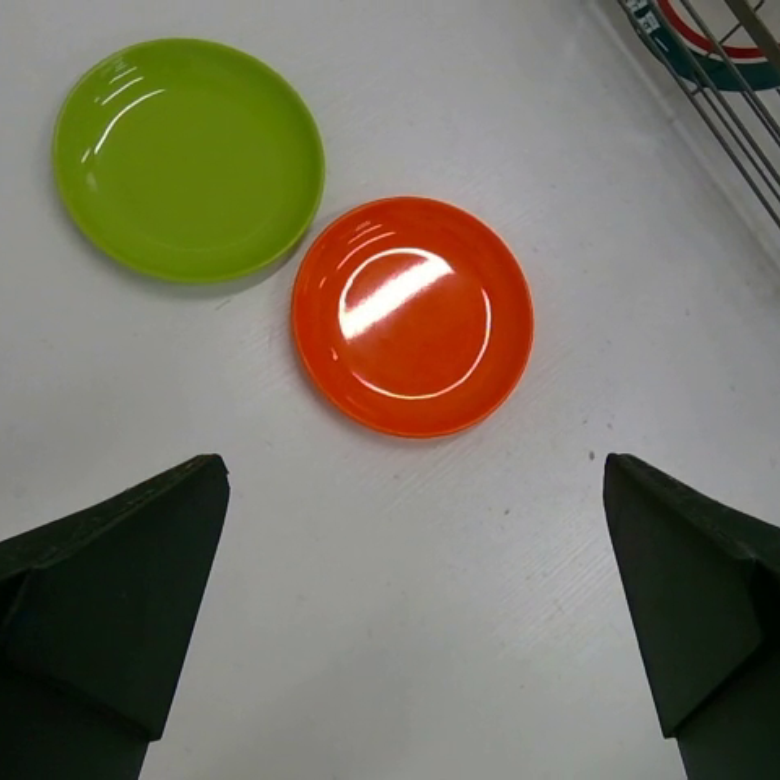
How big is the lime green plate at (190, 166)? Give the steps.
True span ≈ 14.9 cm
Edges: (54, 160), (322, 160)
Span in the image = 322 − 54 = 268 px
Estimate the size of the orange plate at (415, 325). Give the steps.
True span ≈ 14.9 cm
Edges: (412, 197), (412, 436)
Span in the image = 436 − 197 = 239 px
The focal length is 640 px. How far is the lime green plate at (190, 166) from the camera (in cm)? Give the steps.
Depth = focal length × true span / span in the image = 640 × 14.9 / 268 = 35.6 cm
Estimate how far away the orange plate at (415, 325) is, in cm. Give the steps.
Depth = focal length × true span / span in the image = 640 × 14.9 / 239 = 39.9 cm
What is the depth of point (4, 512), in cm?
33.6
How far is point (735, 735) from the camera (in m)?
0.086
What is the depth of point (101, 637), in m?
0.095
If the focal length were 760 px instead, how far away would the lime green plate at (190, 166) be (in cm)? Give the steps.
Depth = focal length × true span / span in the image = 760 × 14.9 / 268 = 42.3 cm
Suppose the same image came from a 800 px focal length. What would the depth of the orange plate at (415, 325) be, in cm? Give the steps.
Depth = focal length × true span / span in the image = 800 × 14.9 / 239 = 49.9 cm
